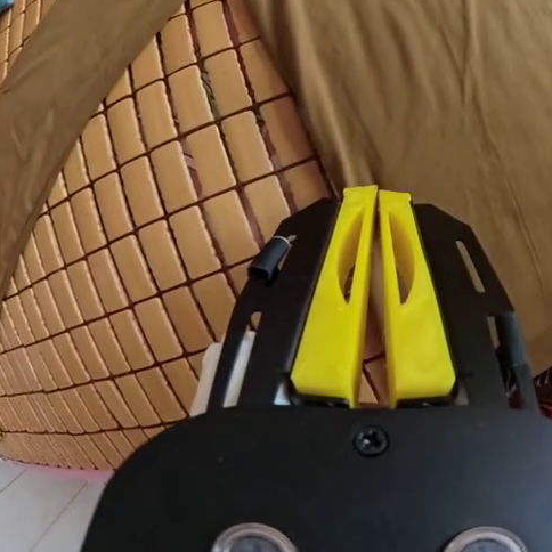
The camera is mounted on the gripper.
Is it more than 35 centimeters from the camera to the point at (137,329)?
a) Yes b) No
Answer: b
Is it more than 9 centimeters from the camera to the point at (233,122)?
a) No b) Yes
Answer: b
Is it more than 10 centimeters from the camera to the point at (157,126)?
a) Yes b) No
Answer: a
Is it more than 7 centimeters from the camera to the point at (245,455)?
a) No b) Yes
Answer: a
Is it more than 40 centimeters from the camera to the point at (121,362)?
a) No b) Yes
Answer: a
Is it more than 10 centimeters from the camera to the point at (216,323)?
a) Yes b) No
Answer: a
